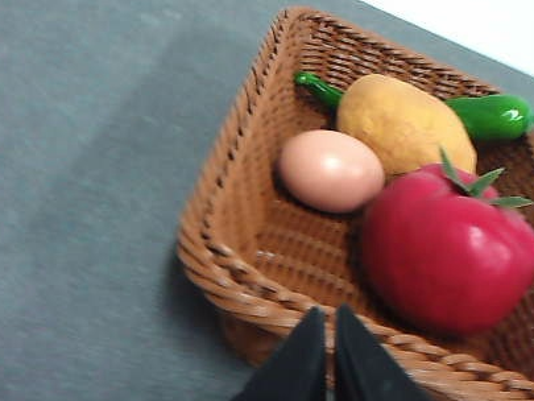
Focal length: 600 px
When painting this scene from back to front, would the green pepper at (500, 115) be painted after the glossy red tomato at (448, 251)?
no
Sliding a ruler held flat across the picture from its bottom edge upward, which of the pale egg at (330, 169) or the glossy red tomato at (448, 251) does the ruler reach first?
the glossy red tomato
